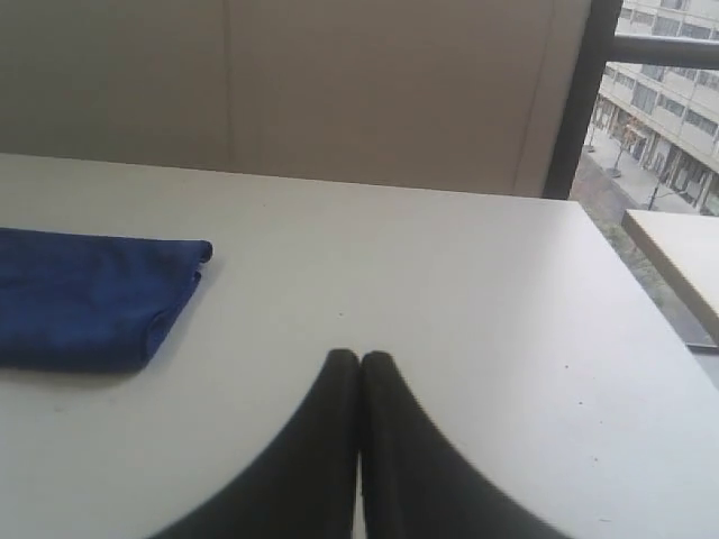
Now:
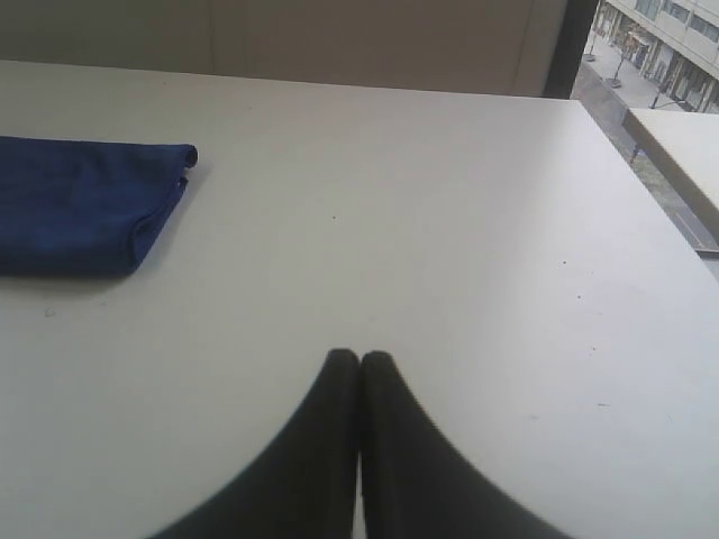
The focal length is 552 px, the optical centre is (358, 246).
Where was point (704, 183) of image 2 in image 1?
[702, 285]
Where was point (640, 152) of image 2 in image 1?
[639, 250]
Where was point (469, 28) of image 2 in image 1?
[471, 129]
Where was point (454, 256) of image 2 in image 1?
[457, 356]
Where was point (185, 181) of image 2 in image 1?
[199, 276]
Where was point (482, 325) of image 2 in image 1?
[484, 430]
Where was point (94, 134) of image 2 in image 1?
[115, 227]
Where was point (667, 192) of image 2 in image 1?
[666, 292]
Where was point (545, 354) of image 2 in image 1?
[547, 463]
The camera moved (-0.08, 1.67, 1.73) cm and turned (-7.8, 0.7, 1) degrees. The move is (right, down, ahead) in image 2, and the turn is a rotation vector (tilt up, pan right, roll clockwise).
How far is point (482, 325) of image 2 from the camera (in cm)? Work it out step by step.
In image 1: (484, 430)
Lens distortion: small
With the camera's turn undone = (484, 430) rotated by (7.8, -0.7, -1) degrees = (475, 347)
Disparity in y = 347 - 325 = 22 px
Pixels from centre = 347 - 246 = 101 px
Depth = (focal length * move down - pixels from centre * move ahead) / disparity = (552 * 1.67 - 101 * 1.73) / 22 = (921.84 - 174.73) / 22 = 747.11 / 22 = 34.0 cm
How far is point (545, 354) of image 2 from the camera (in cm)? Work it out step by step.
In image 1: (547, 463)
Lens distortion: small
With the camera's turn undone = (547, 463) rotated by (7.8, -0.7, -1) degrees = (535, 376)
Disparity in y = 376 - 354 = 22 px
Pixels from centre = 376 - 246 = 130 px
Depth = (focal length * move down - pixels from centre * move ahead) / disparity = (552 * 1.67 - 130 * 1.73) / 22 = (921.84 - 224.9) / 22 = 696.94 / 22 = 31.7 cm
